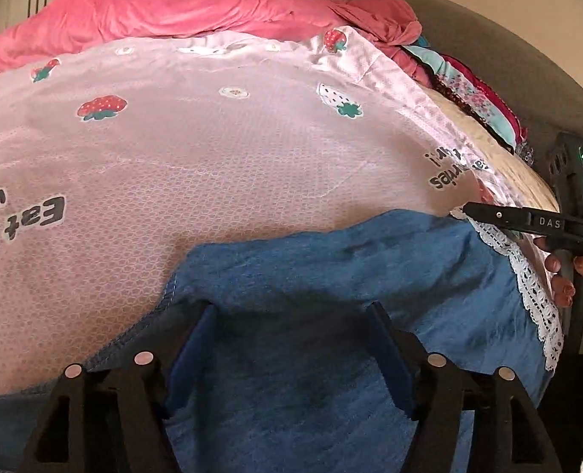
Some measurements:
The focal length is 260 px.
Q: Point (327, 153): more than 100 mm from the lens or not? Yes or no?
A: yes
Q: the camera and point (349, 286) more than 320 mm apart? Yes or no?
A: no
Q: Determine whether point (285, 244) is positioned at a distance of less than 90 mm from the camera. Yes or no?
A: no
Q: depth of point (310, 47)
Tell me briefly.
A: Somewhere near 463 mm.
Q: Determine whether point (85, 125) is positioned farther from the camera than point (508, 179). Yes or no?
A: no
